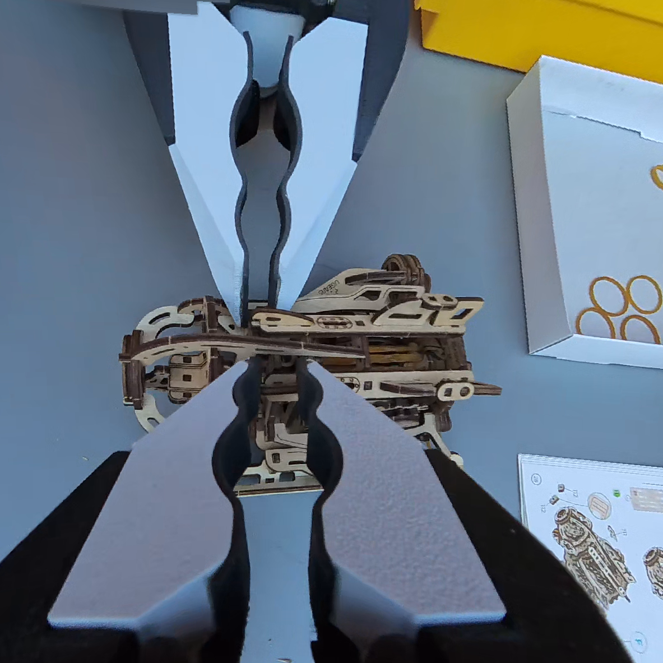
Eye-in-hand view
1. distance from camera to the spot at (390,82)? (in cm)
The spot at (390,82) sits about 16.9 centimeters away.
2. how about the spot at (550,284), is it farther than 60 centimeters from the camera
No
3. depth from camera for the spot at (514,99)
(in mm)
345 millimeters or so.
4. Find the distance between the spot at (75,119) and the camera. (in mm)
That's 251 millimeters.
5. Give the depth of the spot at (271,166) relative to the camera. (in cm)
That's 27.9 centimeters.
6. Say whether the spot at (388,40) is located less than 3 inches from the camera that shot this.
No
